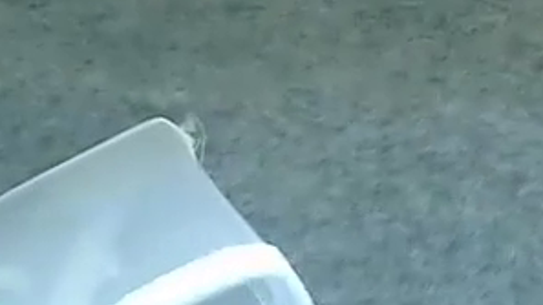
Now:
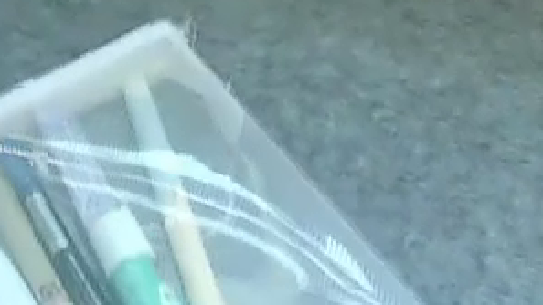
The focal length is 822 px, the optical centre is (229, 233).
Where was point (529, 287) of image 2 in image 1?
out of view
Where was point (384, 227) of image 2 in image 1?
out of view
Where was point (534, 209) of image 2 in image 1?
out of view
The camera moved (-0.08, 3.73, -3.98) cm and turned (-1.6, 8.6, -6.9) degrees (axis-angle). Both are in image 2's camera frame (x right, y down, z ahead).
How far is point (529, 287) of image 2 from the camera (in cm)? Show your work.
Match in image 1: out of view, so can't triangulate
Depth ≈ 32.4 cm
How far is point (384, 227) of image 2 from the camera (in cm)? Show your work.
Match in image 1: out of view, so can't triangulate
Depth ≈ 33.4 cm
